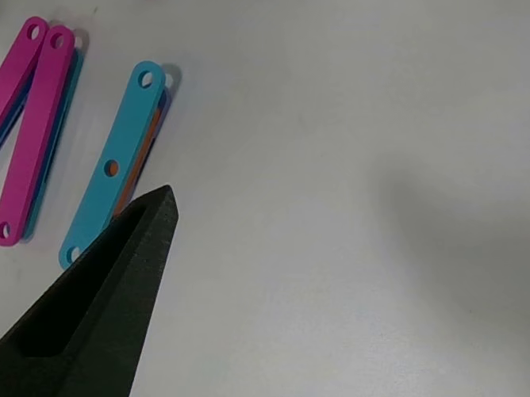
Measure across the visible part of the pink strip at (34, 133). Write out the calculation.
Actual size ≈ 12.9 cm
Endpoints: (3, 246), (64, 26)
Apparent size = sqrt((64 - 3)^2 + (246 - 26)^2) = 228 px
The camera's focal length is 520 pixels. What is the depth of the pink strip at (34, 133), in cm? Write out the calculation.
Distance = focal length * actual size / apparent size = 520 * 12.9 / 228 = 29.4 cm
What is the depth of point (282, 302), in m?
0.24
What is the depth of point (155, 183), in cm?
27.3
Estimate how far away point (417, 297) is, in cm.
22.4
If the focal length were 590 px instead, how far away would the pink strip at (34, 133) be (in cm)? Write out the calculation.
Distance = focal length * actual size / apparent size = 590 * 12.9 / 228 = 33.4 cm
